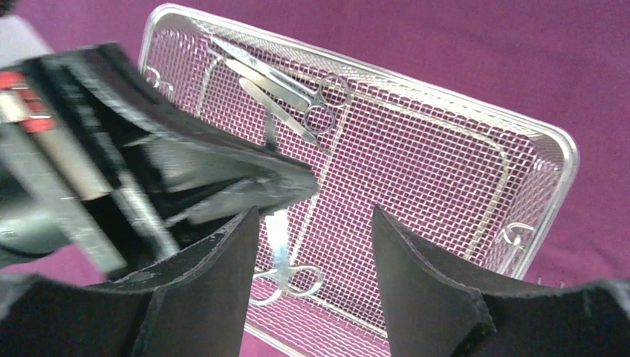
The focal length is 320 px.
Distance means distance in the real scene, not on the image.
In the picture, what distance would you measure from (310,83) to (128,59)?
18.9 cm

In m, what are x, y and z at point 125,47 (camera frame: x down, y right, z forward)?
(-0.152, -0.224, 0.370)

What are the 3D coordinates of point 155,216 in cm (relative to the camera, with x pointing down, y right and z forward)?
(1.6, -7.0, 13.8)

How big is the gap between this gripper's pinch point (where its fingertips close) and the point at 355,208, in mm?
168

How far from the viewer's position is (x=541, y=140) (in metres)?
0.229

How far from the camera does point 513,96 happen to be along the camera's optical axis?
0.866 ft

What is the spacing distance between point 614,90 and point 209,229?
0.309 m

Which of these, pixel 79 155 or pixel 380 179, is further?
pixel 380 179

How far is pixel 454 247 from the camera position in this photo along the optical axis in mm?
291

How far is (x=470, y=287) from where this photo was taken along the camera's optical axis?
0.205 ft

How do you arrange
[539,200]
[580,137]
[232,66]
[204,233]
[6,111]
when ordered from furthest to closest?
[232,66] → [580,137] → [539,200] → [204,233] → [6,111]

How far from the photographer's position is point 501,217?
278 millimetres

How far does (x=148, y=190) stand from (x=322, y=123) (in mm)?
200

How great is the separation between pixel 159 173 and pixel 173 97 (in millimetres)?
214

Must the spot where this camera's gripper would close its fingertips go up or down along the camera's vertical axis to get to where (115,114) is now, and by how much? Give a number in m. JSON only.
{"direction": "up", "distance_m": 0.042}

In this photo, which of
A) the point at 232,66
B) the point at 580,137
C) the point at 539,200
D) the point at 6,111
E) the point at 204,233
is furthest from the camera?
the point at 232,66

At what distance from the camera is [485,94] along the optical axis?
27.0cm

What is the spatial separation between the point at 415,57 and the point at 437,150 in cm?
8.4

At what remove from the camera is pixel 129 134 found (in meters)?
0.129

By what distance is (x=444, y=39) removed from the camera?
0.898ft

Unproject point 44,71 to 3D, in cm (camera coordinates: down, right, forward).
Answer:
(-3.5, -9.1, 10.5)

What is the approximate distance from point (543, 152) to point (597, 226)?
8.4 cm

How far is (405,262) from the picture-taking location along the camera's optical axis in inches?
3.45

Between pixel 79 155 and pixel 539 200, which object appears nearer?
pixel 79 155

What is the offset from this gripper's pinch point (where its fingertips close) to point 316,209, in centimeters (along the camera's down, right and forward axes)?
(1.4, 0.1, 17.5)

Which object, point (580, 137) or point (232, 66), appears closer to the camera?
point (580, 137)

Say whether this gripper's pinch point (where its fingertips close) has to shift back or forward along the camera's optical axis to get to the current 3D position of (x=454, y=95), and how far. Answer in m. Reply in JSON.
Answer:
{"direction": "forward", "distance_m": 0.068}
